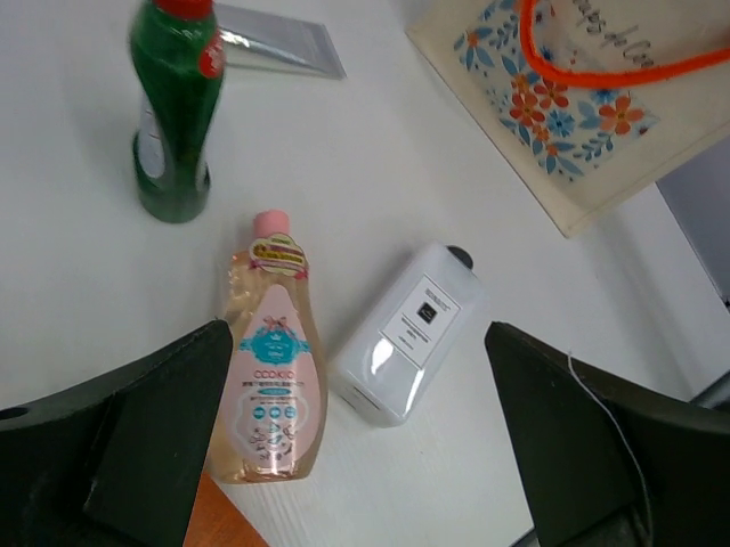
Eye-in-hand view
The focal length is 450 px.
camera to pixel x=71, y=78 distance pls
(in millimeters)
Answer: Pixel x=71, y=78 sits about 372 millimeters away.
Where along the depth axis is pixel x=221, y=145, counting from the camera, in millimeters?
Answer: Maybe 410 millimeters.
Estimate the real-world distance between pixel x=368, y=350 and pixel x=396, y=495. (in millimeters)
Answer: 124 millimeters or so.
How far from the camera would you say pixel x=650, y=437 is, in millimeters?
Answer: Roughly 67 millimeters from the viewpoint.
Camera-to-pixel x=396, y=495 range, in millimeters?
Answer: Estimated at 363 millimeters.
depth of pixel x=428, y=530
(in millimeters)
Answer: The camera is 363 millimeters from pixel x=428, y=530.
